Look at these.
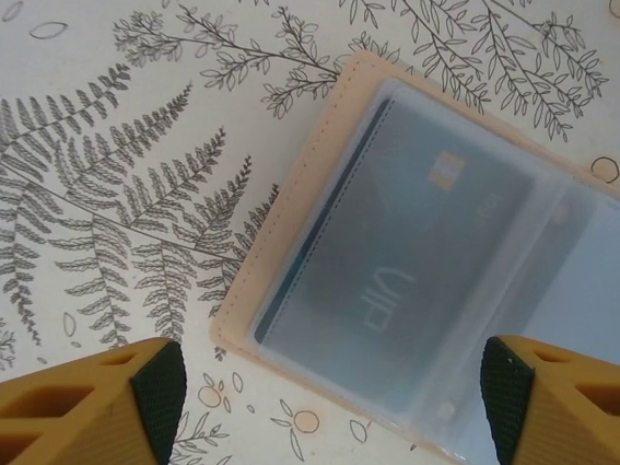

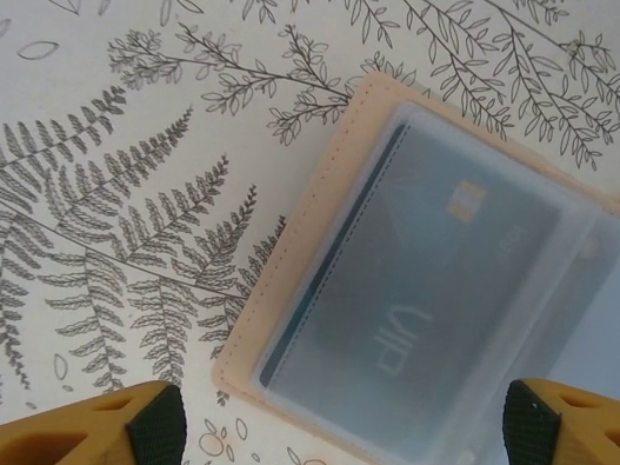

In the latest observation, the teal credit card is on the right.
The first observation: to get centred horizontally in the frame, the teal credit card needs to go left.
